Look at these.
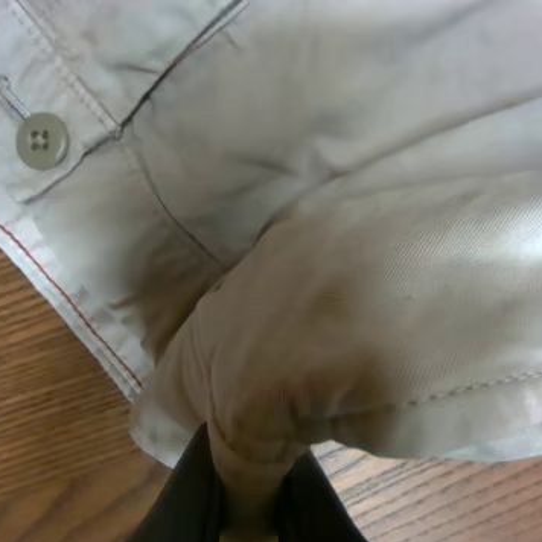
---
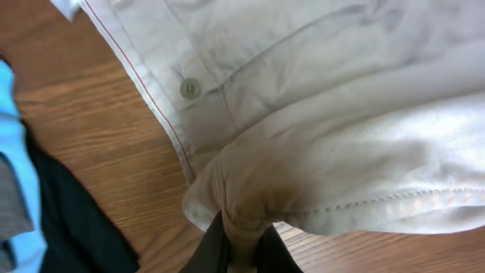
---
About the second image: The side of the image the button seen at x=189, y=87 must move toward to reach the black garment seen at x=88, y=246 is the left.
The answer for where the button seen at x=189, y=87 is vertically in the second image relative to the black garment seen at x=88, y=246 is up.
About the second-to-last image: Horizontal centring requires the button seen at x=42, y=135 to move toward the right.
